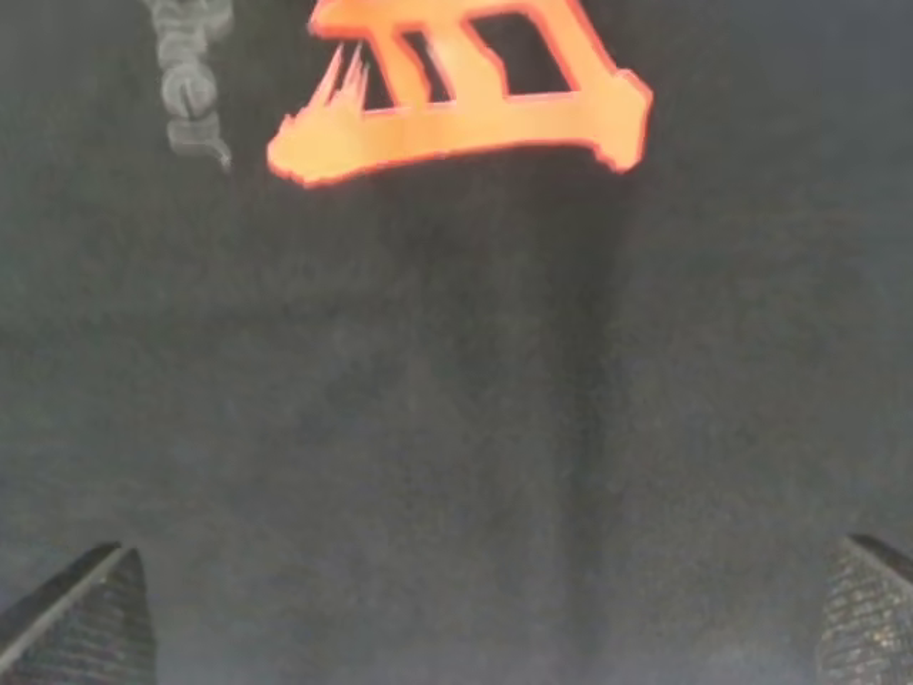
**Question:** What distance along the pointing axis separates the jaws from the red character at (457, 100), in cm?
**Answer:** 5.1

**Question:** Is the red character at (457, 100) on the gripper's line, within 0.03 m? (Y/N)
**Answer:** N

